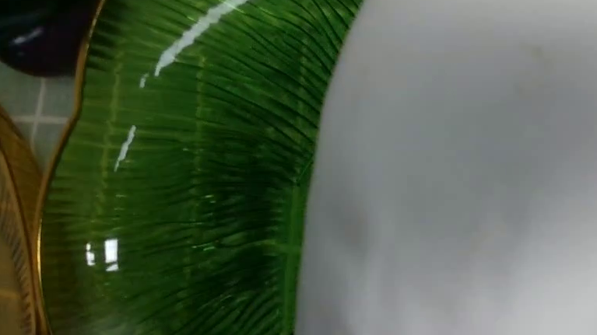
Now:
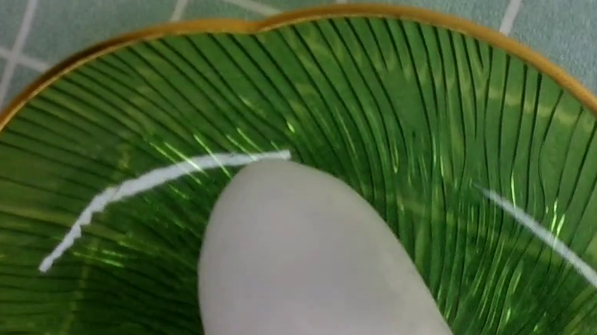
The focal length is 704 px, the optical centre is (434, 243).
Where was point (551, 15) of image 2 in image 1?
out of view
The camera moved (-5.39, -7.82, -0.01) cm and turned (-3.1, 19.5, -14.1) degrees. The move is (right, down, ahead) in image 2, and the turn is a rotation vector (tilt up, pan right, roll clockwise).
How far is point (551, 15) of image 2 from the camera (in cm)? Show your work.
In image 1: out of view, so can't triangulate
Depth by eye ≈ 19.7 cm
